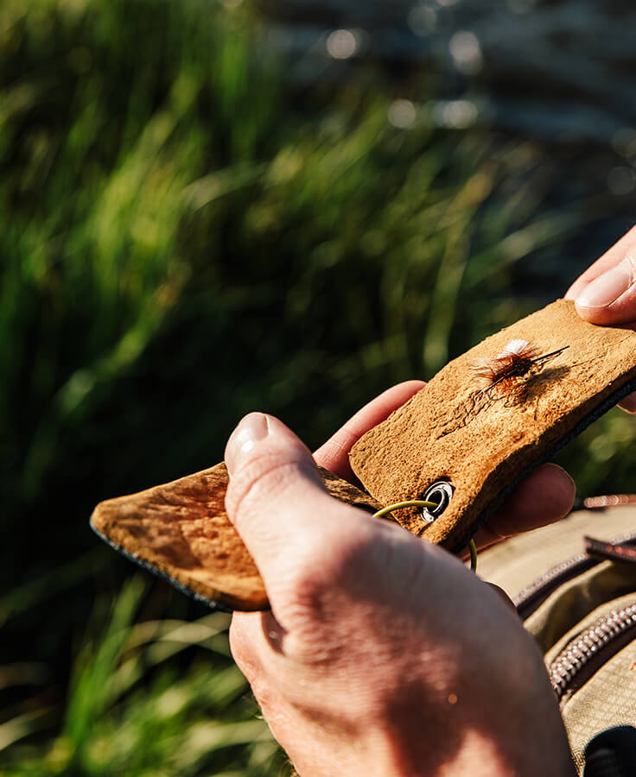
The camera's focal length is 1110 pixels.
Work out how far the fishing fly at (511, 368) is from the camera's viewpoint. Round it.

34 centimeters

